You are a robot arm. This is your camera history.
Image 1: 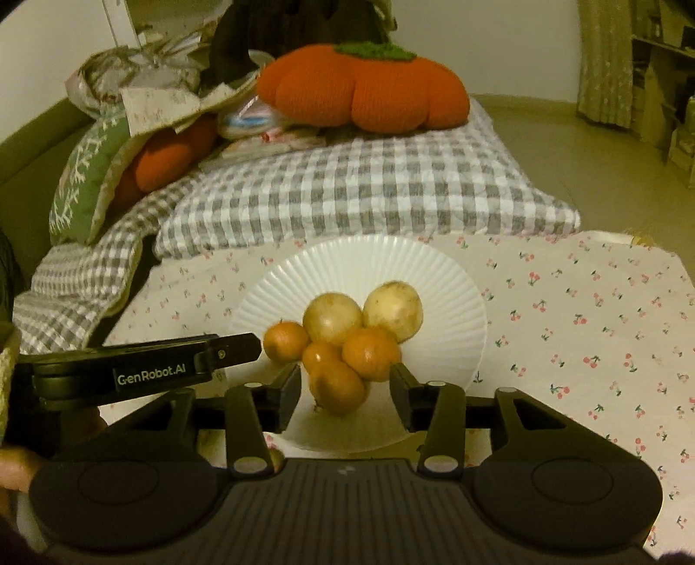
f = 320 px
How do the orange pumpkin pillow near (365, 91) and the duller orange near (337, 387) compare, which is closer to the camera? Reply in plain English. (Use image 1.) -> The duller orange sits closer.
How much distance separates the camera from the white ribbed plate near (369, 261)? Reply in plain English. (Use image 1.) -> It's about 31.5 cm away.
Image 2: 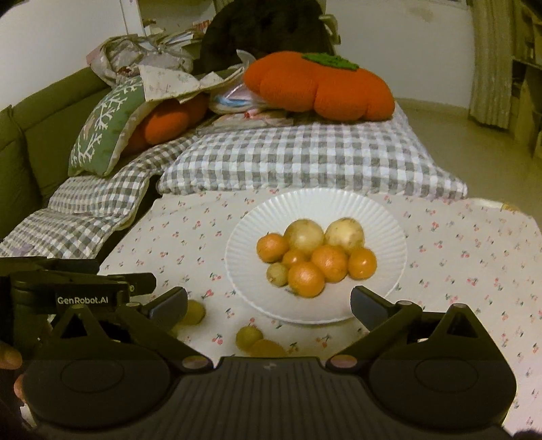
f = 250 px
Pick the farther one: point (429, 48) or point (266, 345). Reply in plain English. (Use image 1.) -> It would be point (429, 48).
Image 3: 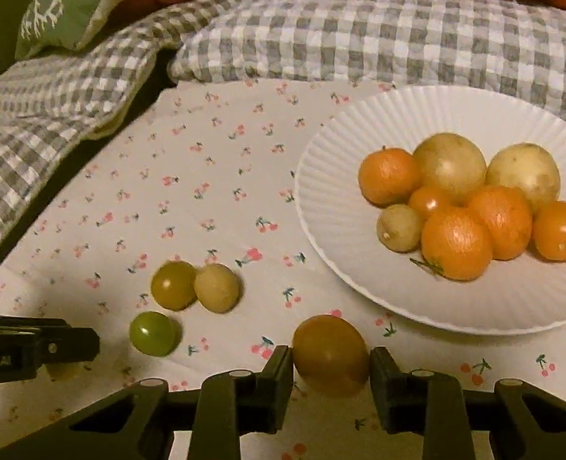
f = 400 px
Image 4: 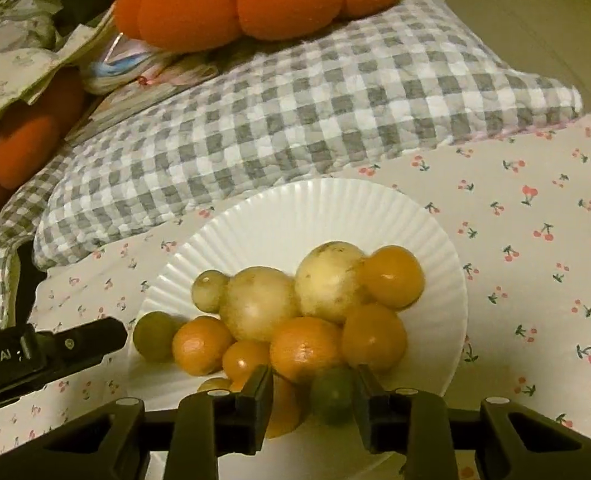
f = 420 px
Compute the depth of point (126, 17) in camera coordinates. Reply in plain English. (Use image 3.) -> 55.2 cm from the camera.
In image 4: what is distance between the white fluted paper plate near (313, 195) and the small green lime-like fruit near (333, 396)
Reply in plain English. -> Straight line: 14.9 cm.
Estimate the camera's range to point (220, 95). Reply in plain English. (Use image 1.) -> Depth: 64.9 cm.
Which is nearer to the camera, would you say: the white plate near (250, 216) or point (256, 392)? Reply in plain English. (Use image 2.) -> The closer one is point (256, 392).
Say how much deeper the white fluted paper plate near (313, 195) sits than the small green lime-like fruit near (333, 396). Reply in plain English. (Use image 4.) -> Looks like 10.6 cm.
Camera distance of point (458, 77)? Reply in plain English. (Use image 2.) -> Somewhere near 140.5 cm.
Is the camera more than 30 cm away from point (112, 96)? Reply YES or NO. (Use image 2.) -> YES
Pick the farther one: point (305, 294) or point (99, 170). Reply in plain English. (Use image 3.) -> Looks like point (99, 170).
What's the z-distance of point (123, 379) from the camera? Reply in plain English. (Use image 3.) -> About 22.6 cm from the camera.
